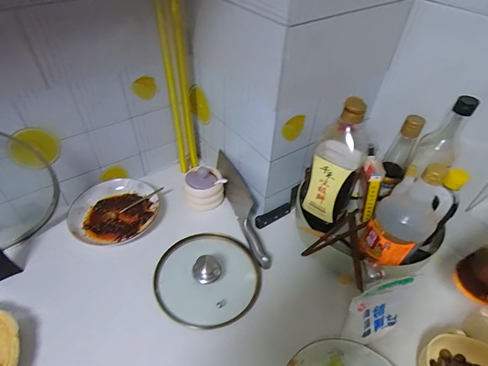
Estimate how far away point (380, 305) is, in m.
0.47
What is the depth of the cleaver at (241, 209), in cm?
69.6
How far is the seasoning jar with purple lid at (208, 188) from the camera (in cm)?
71.7
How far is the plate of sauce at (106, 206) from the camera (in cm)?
70.8
